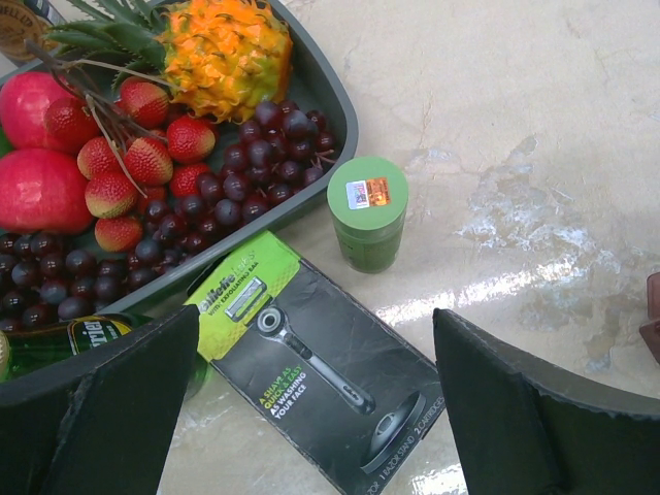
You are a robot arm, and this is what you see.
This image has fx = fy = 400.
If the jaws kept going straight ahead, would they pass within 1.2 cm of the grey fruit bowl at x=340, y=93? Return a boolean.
false
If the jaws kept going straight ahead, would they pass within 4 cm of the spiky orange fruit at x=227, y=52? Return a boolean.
false
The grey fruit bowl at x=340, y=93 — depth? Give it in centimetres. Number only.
31.6
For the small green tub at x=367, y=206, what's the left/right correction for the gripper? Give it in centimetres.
2.7 right
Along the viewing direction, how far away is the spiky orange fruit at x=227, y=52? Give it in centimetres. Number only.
30.1
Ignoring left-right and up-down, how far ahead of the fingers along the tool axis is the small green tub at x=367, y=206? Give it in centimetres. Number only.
9.8
